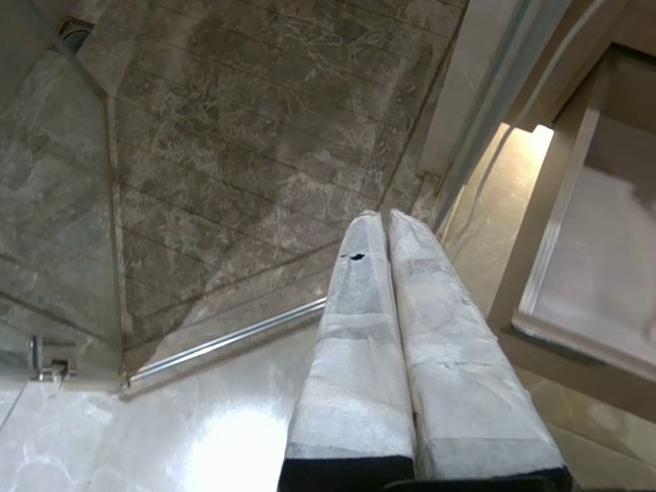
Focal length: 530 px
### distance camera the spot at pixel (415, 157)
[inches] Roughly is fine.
39 inches

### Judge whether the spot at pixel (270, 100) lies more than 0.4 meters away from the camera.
yep

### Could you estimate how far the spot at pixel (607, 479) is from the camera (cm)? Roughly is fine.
87 centimeters

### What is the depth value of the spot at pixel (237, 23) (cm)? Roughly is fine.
107 centimeters

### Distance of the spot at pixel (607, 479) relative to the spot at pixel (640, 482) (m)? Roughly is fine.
0.06 meters

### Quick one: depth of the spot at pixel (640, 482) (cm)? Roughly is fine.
87 centimeters

